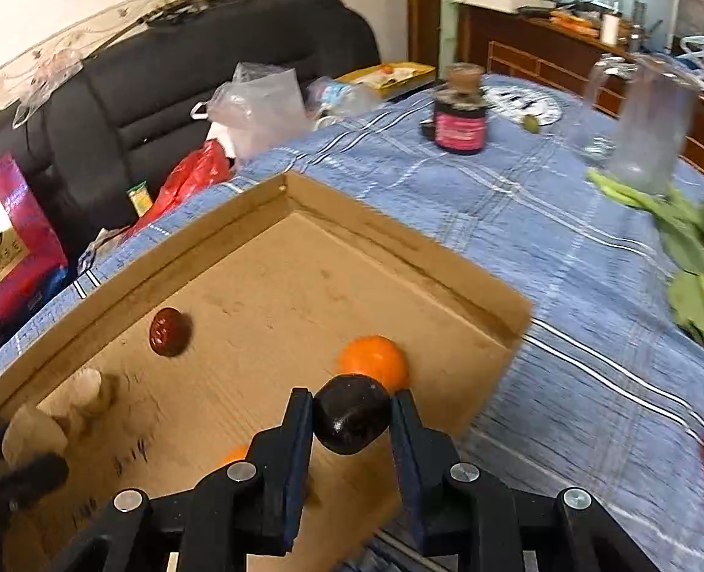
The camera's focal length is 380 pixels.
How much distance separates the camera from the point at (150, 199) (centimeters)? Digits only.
86.2

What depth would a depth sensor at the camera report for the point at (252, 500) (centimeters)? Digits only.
6.7

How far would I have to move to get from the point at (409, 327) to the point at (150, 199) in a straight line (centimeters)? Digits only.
88.6

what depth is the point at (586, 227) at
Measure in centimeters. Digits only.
27.8

